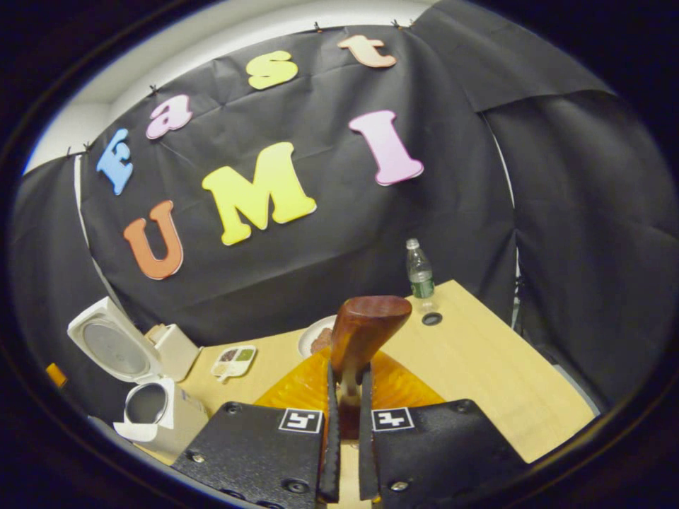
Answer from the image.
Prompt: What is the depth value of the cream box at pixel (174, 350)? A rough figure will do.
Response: 55 cm.

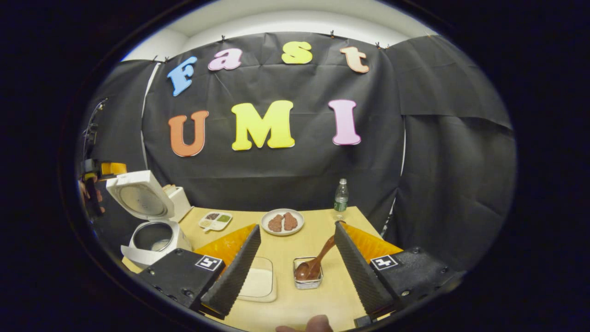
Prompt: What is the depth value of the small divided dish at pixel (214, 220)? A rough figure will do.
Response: 60 cm.

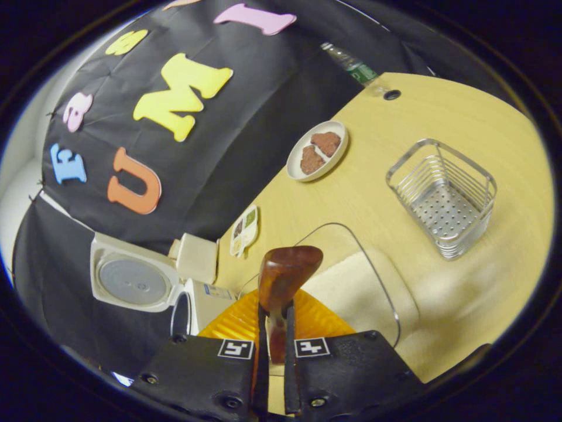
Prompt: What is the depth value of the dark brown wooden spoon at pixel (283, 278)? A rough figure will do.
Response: 8 cm.

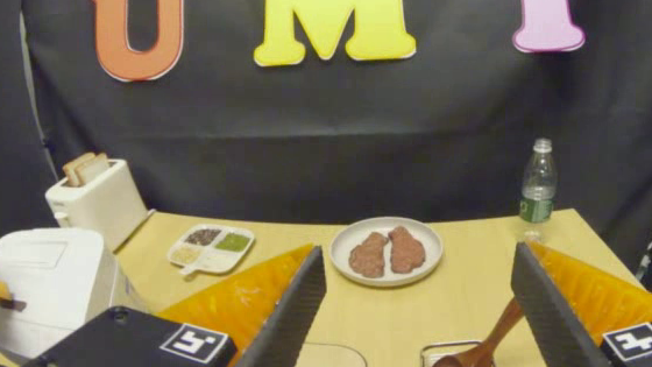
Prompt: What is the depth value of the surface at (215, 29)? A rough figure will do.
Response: 74 cm.

